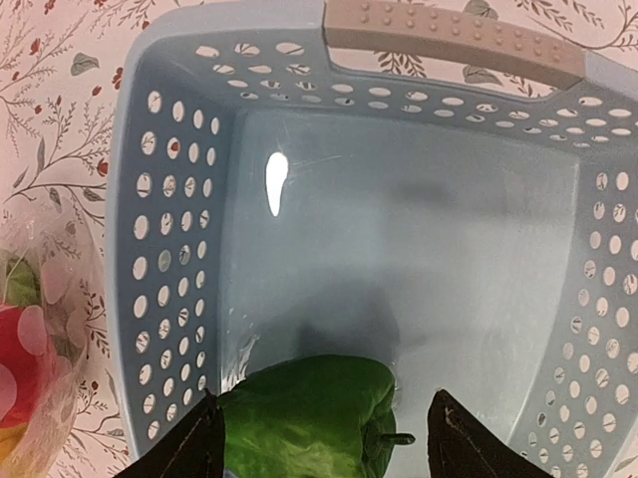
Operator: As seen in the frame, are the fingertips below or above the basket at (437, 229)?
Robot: below
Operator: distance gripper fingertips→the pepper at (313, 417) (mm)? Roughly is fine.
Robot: about 33 mm
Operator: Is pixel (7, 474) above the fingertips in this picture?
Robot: no
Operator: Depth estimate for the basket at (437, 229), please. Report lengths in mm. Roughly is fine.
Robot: about 162 mm
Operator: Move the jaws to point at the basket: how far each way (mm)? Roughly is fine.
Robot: right: 57 mm, then up: 22 mm
